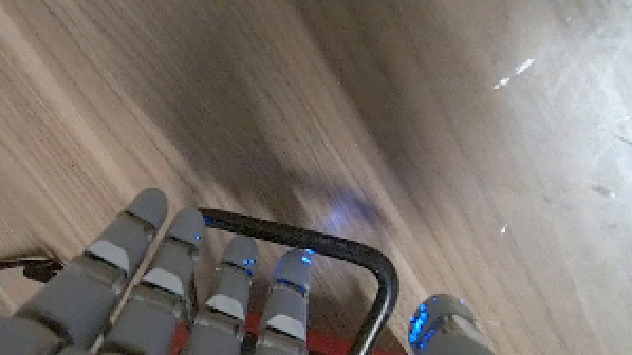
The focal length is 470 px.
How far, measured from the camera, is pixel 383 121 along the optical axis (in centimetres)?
19.6

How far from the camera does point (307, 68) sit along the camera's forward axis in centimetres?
19.8

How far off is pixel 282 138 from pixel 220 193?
42 mm

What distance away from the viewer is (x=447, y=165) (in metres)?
0.195

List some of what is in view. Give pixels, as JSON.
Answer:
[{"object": "black wire handle", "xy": [387, 290]}]

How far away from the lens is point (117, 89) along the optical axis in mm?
227

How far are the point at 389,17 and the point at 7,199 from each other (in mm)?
251

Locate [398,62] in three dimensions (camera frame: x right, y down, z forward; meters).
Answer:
(0.027, -0.037, 0.188)

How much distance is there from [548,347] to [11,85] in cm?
28.9

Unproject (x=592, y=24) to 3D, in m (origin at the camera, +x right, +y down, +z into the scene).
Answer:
(0.081, -0.040, 0.171)

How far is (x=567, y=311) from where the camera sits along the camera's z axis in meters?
0.199

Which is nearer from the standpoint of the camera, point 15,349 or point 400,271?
point 15,349

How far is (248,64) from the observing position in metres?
0.204

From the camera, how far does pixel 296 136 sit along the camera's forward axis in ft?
0.683

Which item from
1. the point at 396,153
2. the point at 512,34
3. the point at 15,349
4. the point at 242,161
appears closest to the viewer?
the point at 15,349

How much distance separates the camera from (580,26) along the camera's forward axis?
172 millimetres

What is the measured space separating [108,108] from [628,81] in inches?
8.15

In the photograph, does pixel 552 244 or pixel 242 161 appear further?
pixel 242 161
